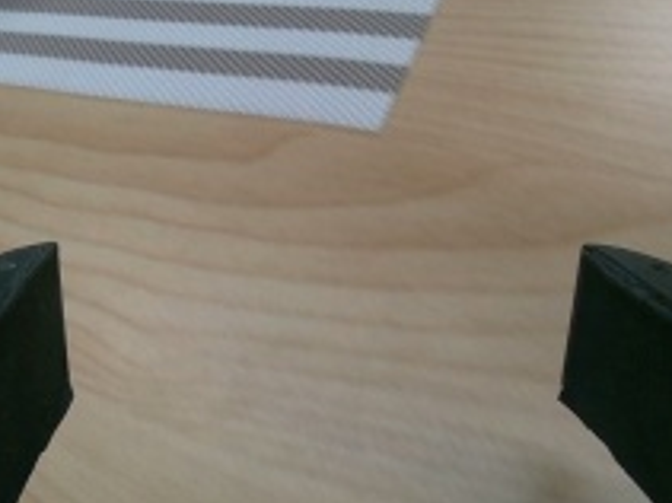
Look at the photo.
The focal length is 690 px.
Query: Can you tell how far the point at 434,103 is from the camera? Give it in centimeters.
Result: 18.7
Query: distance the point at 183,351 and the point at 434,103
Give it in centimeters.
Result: 9.2
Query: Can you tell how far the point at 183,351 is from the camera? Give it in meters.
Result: 0.157
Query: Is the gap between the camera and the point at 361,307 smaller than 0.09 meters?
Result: no
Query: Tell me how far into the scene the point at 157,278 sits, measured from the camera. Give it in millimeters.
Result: 170
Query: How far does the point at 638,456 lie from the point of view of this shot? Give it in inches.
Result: 3.4
